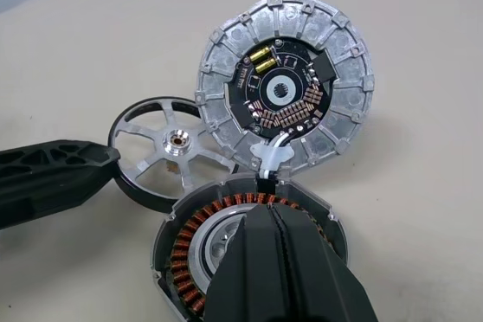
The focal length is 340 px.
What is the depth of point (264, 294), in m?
0.062
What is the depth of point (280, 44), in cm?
17.5
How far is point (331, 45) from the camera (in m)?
0.168
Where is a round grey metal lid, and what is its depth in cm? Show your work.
Location: (300, 19)
Edge pixels: (211, 132), (362, 39)
Span in the image = √((362 - 211)² + (132 - 39)²) = 177 px
True span ≈ 8.9 cm
Distance from the camera = focal length × true span / span in the image = 340 × 8.9 / 177 = 17.1 cm
